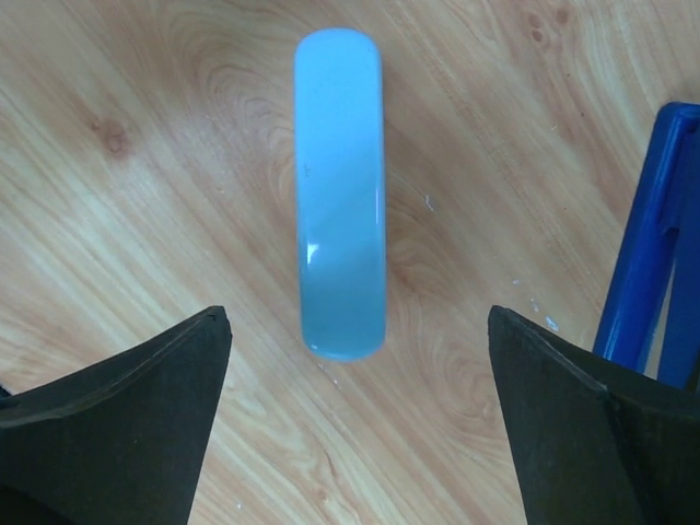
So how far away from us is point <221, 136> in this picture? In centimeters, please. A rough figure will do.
18 cm
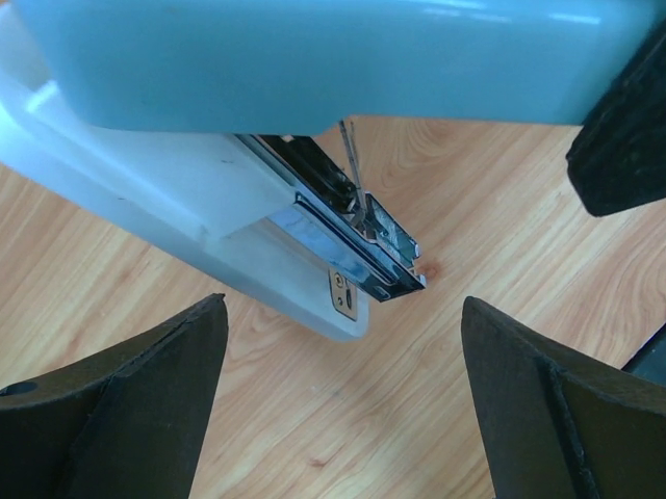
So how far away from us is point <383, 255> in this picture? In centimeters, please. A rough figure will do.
11 cm
